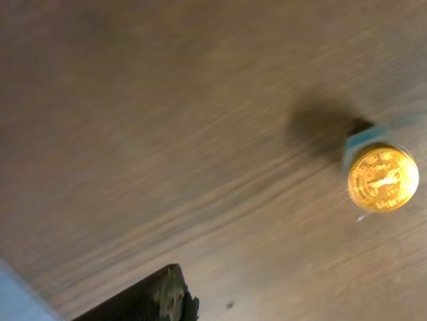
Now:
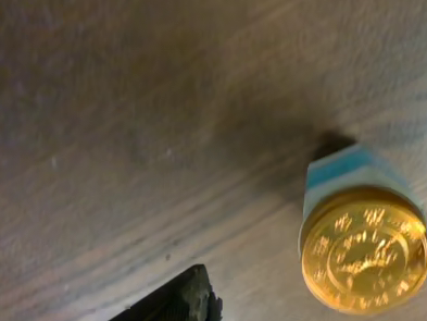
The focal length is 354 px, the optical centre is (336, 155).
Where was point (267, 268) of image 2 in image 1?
[318, 206]
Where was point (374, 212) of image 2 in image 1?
[388, 154]
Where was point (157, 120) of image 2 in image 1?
[259, 111]
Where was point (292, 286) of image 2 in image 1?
[333, 218]
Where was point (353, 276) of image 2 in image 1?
[376, 189]
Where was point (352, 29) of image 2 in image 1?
[374, 60]
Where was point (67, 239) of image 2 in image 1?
[197, 185]
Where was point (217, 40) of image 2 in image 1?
[297, 66]
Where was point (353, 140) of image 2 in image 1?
[373, 124]
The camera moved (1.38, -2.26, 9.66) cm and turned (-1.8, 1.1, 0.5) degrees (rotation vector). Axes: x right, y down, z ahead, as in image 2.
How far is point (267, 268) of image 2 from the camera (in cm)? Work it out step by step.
Same point in image 1: (318, 206)
Lens distortion: small
With the camera's turn undone = (318, 206) rotated by (1.8, -1.1, -0.5) degrees = (312, 195)
Shift in y = 195 - 268 = -73 px
Pixels from centre = 195 - 155 = 40 px
Depth = (focal length × move down - pixels from centre × move ahead) / shift = (354 × (-2.26) - 40 × 9.66) / (-73) = (-800.04 - 386.4) / (-73) = -1186.44 / (-73) = 16.3 cm
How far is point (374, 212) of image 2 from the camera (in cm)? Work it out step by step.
Same point in image 1: (388, 154)
Lens distortion: small
With the camera's turn undone = (388, 154) rotated by (1.8, -1.1, -0.5) degrees = (381, 142)
Shift in y = 142 - 212 = -70 px
Pixels from centre = 142 - 155 = -13 px
Depth = (focal length × move down - pixels from centre × move ahead) / shift = (354 × (-2.26) - (-13) × 9.66) / (-70) = (-800.04 - (-125.58)) / (-70) = -674.46 / (-70) = 9.6 cm
